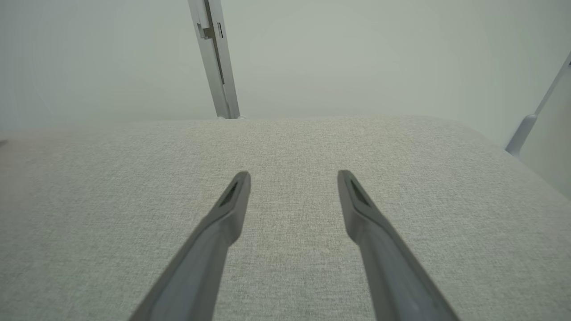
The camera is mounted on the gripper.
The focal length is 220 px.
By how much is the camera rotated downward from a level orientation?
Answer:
37°.
